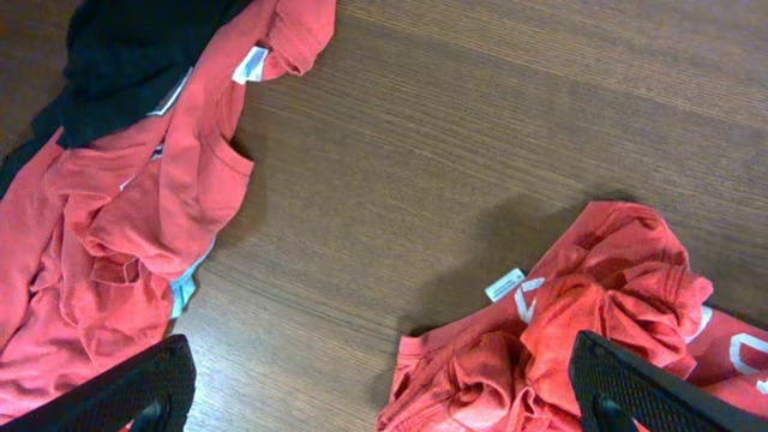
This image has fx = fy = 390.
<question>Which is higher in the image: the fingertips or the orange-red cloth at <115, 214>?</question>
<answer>the orange-red cloth at <115, 214></answer>
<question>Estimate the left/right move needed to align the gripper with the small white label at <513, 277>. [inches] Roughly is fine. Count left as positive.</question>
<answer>-4</answer>
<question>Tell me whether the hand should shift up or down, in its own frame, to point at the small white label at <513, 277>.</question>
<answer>down</answer>
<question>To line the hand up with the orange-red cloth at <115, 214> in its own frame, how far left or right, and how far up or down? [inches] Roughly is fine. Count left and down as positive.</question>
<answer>[+8, +2]</answer>
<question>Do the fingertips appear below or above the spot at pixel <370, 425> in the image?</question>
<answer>above</answer>
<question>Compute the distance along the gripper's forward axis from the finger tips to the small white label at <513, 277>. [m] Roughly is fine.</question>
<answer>0.20</answer>
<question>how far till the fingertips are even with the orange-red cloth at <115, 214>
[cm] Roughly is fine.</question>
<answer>20</answer>
